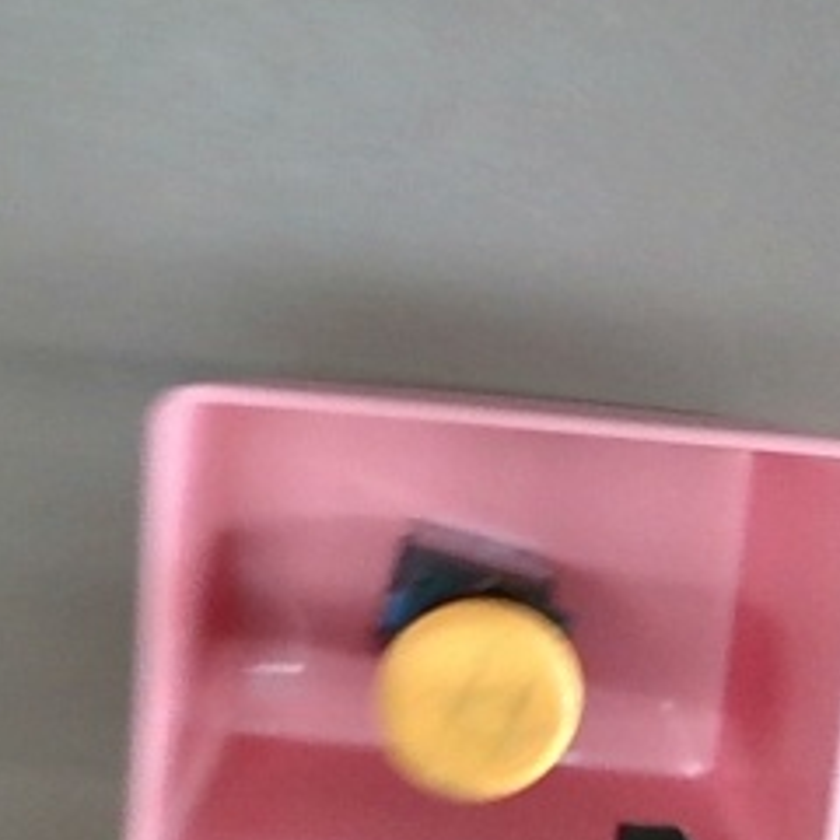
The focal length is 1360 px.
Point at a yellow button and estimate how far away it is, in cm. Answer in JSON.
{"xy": [484, 691], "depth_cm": 26.0}
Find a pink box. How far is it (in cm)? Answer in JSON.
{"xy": [715, 551], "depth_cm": 33.6}
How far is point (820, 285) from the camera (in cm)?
32.7
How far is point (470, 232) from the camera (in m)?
0.331
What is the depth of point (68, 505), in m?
0.345
